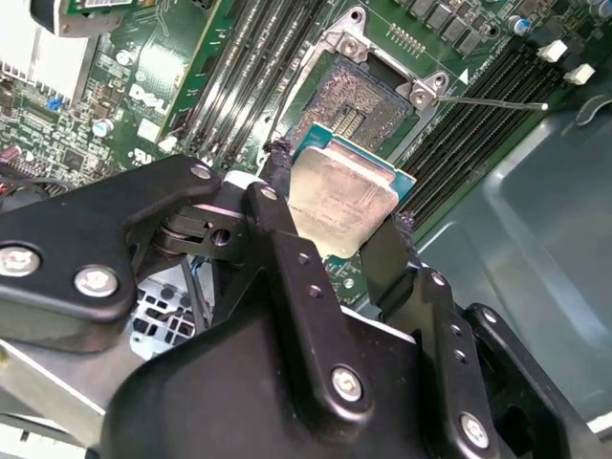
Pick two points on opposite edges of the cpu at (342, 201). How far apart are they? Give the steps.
Physical size ≈ 4.2 cm
Edges: (290, 170), (380, 224)
Size in pixels = √((380 - 290)² + (224 - 170)²) = 105 px
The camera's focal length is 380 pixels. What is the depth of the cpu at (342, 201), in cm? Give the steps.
Depth = focal length × physical size / size in pixels = 380 × 4.2 / 105 = 15.2 cm
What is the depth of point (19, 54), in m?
0.197
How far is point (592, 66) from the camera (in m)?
0.194
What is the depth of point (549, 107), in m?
0.206
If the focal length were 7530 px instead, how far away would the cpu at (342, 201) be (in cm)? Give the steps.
Depth = focal length × physical size / size in pixels = 7530 × 4.2 / 105 = 301.2 cm
